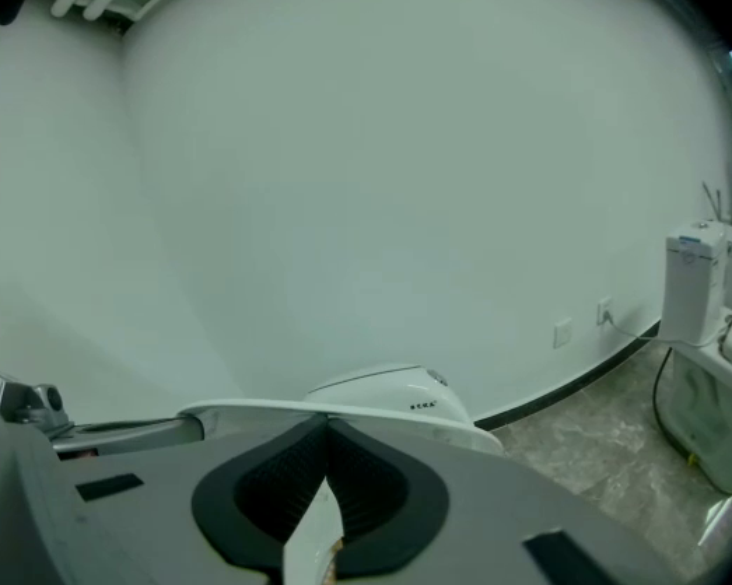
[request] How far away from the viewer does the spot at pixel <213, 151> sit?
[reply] Approximately 47.3 cm.
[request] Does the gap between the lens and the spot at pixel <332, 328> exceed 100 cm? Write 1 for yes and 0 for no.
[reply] 0
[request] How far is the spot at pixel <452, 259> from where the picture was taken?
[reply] Approximately 54.1 cm.
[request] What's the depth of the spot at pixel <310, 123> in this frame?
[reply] Approximately 46.3 cm.
